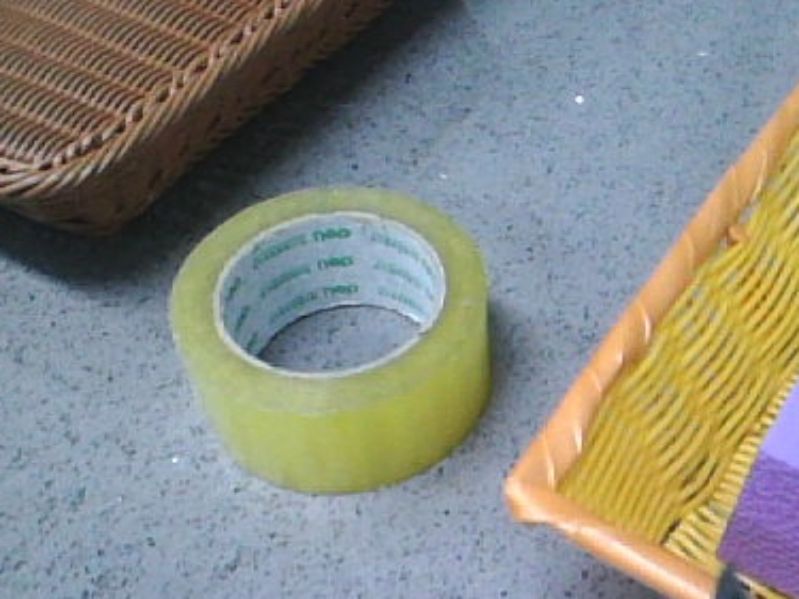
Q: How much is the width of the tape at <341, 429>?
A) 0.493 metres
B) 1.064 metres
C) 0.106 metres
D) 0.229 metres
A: C)
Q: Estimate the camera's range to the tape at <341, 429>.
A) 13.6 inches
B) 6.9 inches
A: A)
